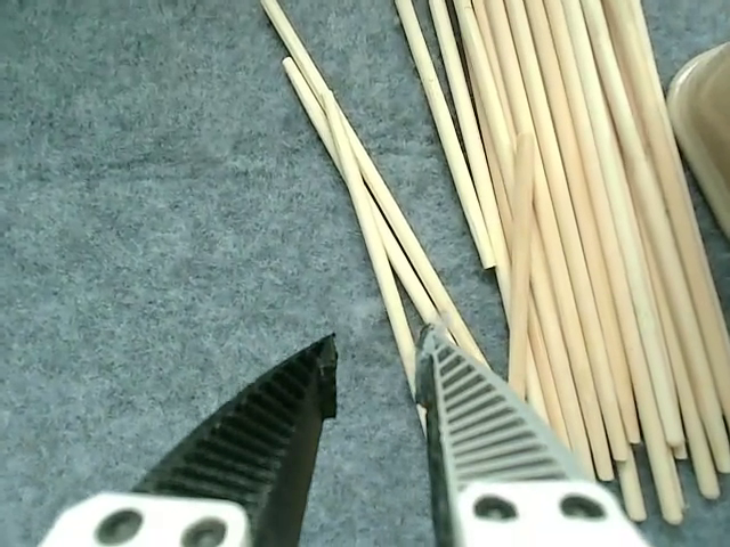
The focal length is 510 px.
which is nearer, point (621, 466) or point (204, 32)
Point (621, 466).
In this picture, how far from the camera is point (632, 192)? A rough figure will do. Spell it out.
One hundred sixty-nine millimetres.
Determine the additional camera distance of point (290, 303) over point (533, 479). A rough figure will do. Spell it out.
One hundred eight millimetres.
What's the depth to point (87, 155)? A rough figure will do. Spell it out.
Two hundred six millimetres.
